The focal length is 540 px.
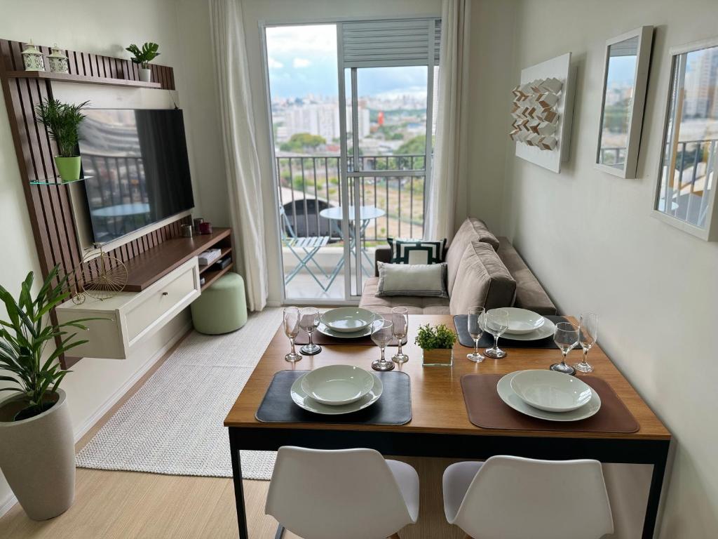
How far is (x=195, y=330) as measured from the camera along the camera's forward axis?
422 centimetres

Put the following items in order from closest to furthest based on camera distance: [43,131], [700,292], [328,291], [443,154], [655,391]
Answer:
[700,292] < [655,391] < [43,131] < [443,154] < [328,291]

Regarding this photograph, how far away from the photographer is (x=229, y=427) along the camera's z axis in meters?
1.76

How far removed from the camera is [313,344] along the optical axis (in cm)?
221

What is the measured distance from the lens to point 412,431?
168 cm

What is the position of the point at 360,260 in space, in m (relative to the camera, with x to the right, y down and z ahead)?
(0.01, -0.08, 4.60)

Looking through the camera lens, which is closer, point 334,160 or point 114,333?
point 114,333

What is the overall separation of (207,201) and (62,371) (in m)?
2.43

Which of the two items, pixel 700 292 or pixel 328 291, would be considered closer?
pixel 700 292

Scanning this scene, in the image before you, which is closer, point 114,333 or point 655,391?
point 655,391

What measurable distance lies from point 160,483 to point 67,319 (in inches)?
35.4

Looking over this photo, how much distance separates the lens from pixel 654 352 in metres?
1.74

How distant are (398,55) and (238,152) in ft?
4.60

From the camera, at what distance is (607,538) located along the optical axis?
84.4 inches

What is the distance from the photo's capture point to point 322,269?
523 centimetres

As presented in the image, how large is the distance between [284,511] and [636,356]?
1289 mm

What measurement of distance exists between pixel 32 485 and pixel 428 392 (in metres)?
1.70

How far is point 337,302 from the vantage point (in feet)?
15.4

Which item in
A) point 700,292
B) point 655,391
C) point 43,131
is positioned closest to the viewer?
point 700,292

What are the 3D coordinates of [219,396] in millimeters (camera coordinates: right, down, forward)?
(-843, 771, 3266)

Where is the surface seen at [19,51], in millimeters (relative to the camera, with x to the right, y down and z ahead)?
(-1508, -968, 2396)

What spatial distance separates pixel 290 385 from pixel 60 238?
1.55m

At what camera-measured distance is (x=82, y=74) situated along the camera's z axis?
2.83m
